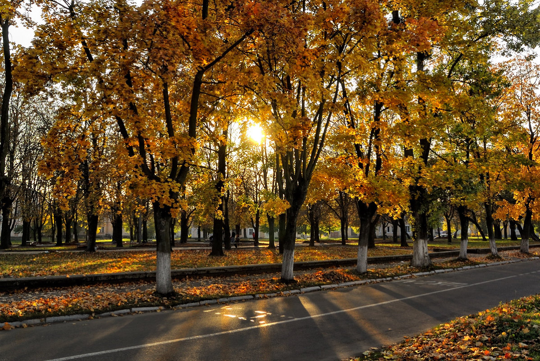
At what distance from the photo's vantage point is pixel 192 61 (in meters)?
11.1

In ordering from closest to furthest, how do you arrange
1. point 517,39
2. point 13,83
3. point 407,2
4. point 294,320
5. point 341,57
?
point 294,320 < point 13,83 < point 341,57 < point 407,2 < point 517,39

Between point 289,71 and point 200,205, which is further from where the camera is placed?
point 200,205

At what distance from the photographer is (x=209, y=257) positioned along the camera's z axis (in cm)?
2209

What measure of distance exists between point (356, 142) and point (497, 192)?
15.8m

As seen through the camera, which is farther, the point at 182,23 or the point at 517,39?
the point at 517,39

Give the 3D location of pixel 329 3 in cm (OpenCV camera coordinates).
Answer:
(206, -611, 1213)

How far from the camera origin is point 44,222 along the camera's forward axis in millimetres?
44625

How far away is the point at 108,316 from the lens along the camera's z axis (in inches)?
343

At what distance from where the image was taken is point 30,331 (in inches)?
290

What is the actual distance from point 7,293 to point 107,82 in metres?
7.23

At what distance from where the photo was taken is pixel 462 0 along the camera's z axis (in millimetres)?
15211

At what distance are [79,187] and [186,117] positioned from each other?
1996cm

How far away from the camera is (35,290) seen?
37.0 feet

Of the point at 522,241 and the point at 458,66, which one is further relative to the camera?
the point at 522,241

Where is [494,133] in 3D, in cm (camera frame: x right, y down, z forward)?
(1235, -258, 1934)

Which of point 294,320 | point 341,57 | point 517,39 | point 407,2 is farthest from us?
point 517,39

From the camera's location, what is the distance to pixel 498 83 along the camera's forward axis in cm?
1898

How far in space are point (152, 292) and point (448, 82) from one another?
1518 centimetres

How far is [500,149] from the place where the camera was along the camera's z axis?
23688mm

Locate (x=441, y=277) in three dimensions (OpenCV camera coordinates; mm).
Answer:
(8055, 4561, 16484)

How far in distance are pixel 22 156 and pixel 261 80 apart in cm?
2753

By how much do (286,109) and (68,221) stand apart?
35219 mm
